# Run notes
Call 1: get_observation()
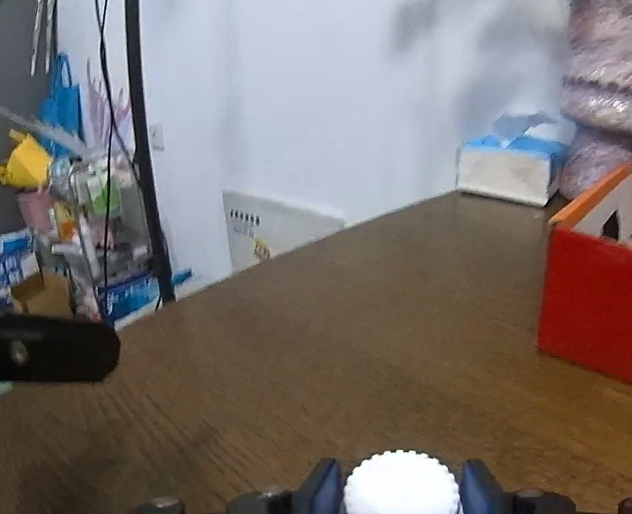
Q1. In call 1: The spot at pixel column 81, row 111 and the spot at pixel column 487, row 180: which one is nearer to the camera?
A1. the spot at pixel column 487, row 180

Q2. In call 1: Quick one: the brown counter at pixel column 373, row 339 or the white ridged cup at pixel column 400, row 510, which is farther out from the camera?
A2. the brown counter

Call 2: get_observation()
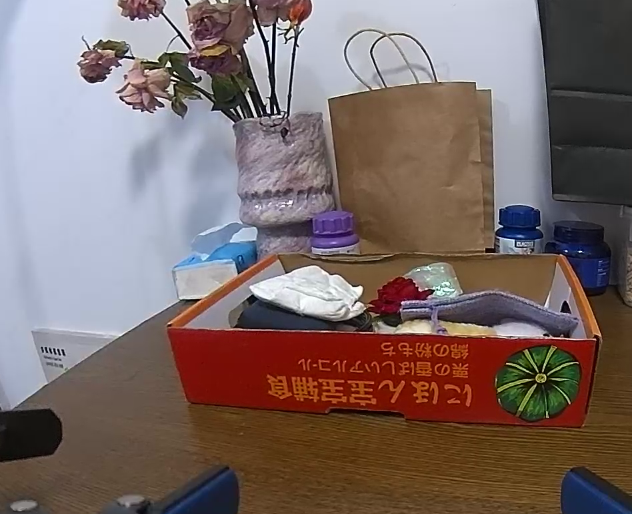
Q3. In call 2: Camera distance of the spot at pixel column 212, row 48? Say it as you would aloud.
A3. fifty-four centimetres

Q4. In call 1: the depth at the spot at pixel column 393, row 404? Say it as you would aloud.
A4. twenty-one centimetres

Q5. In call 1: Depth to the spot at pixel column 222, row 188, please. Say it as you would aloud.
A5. one hundred twenty-four centimetres

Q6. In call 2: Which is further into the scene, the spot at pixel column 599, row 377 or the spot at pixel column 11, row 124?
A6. the spot at pixel column 11, row 124

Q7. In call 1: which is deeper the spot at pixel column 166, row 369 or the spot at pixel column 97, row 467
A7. the spot at pixel column 166, row 369

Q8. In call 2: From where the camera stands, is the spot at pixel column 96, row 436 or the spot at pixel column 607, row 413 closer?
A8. the spot at pixel column 607, row 413

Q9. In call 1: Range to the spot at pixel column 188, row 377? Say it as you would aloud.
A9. twenty-five centimetres

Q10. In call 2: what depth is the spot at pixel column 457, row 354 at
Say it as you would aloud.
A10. thirty-one centimetres

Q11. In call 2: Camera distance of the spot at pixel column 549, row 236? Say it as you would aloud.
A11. sixty-two centimetres

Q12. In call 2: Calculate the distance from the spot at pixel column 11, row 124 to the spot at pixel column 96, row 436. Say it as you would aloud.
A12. one hundred five centimetres

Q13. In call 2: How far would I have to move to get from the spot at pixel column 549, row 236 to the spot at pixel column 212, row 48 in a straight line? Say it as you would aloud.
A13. forty-nine centimetres

